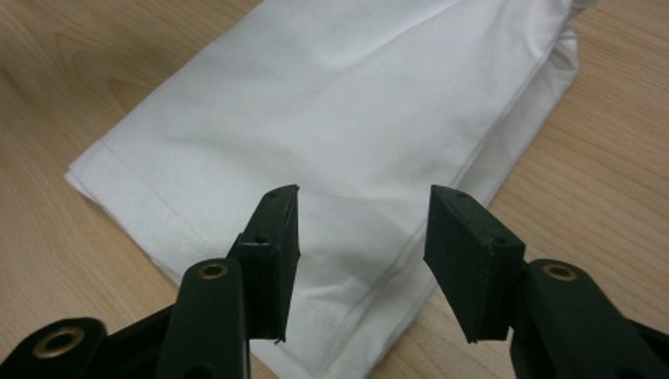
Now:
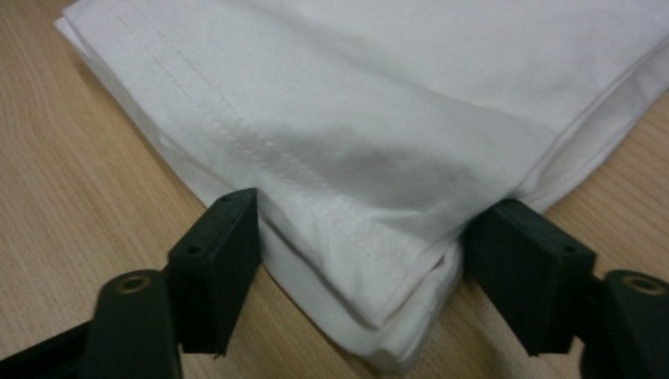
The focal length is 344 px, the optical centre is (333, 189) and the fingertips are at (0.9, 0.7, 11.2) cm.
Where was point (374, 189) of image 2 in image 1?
[304, 275]
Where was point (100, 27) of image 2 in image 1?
[98, 180]
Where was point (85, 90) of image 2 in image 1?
[92, 216]
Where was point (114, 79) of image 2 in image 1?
[114, 218]
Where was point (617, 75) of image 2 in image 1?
[472, 149]
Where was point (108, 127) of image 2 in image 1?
[113, 244]
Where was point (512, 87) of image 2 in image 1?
[394, 176]
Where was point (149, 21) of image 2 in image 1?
[132, 170]
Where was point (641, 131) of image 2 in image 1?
[510, 183]
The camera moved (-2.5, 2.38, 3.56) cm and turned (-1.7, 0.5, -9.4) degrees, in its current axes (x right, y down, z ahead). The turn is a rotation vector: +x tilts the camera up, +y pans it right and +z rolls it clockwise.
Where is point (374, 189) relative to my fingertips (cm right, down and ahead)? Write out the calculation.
Same point in image 1: (304, 275)
Lens distortion: small
Without the rotation = (304, 275) rotated by (1.7, -0.5, 9.4) degrees = (288, 258)
Parallax in x = 288 − 374 = -86 px
Pixels from centre = 288 − 333 = -45 px
Depth = (focal length × move right − pixels from centre × move ahead) ÷ parallax = (344 × (-2.5) − (-45) × 3.56) ÷ (-86) = (-860 − (-160.2)) ÷ (-86) = -699.8 ÷ (-86) = 8.1 cm
Right of the camera = (x − centre x) × depth ÷ focal length = (374 − 333) × 8.1 ÷ 344 = 1.0 cm
Down from the camera = (y − centre y) × depth ÷ focal length = (189 − 189) × 8.1 ÷ 344 = 0.0 cm
From the fingertips = (right, down, depth) − fingertips = (1.0, 0.0, 8.1) − (0.9, 0.7, 11.2) = (0.1, -0.7, -3.1) cm
Would the fingertips close on that exact spot? maybe
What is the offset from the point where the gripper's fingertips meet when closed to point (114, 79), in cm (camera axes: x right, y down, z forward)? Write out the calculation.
Same point in image 1: (114, 218)
Lens distortion: small
Without the rotation = (114, 218) rotated by (1.7, -0.5, 9.4) degrees = (109, 171)
Parallax in y = 171 − 79 = 92 px
Pixels from centre = 171 − 189 = -18 px
Depth = (focal length × move down − pixels from centre × move ahead) ÷ parallax = (344 × 2.38 − (-18) × 3.56) ÷ 92 = (818.72 − (-64.08)) ÷ 92 = 882.8 ÷ 92 = 9.6 cm
Right of the camera = (x − centre x) × depth ÷ focal length = (114 − 333) × 9.6 ÷ 344 = -6.1 cm
Down from the camera = (y − centre y) × depth ÷ focal length = (79 − 189) × 9.6 ÷ 344 = -3.1 cm
From the fingertips = (right, down, depth) − fingertips = (-6.1, -3.1, 9.6) − (0.9, 0.7, 11.2) = (-7.0, -3.8, -1.6) cm
Would the fingertips close on that exact spot? no
